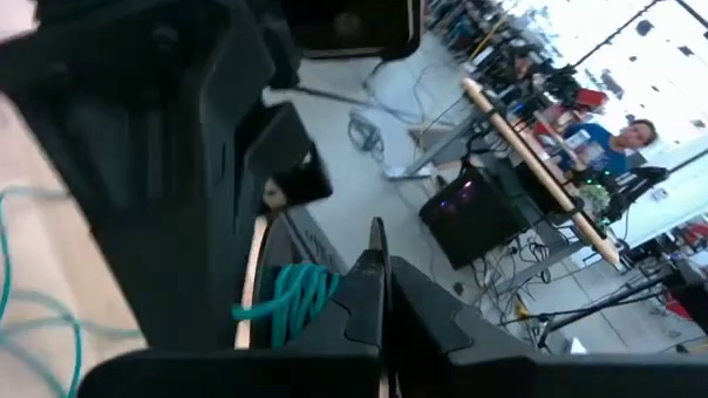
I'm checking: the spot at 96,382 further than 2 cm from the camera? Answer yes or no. Yes
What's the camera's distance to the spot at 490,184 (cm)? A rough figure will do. Estimated at 221 cm.
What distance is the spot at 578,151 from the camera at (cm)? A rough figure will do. The depth is 200 cm.
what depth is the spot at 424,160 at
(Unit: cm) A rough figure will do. 272 cm, roughly.
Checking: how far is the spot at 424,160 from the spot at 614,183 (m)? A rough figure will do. The distance is about 1.14 m.
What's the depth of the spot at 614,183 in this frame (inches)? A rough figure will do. I'd estimate 81 in.
